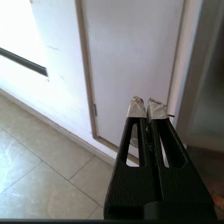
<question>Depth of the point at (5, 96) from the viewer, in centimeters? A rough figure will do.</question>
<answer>Roughly 235 centimeters.</answer>
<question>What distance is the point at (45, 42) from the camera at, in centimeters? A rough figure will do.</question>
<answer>Roughly 132 centimeters.</answer>
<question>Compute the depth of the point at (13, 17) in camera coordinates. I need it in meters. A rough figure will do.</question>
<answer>Roughly 1.60 meters.</answer>
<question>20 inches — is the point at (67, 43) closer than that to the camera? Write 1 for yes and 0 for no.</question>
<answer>0</answer>
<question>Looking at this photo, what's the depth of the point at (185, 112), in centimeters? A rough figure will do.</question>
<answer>Roughly 39 centimeters.</answer>
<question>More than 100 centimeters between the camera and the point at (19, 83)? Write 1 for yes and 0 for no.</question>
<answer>1</answer>
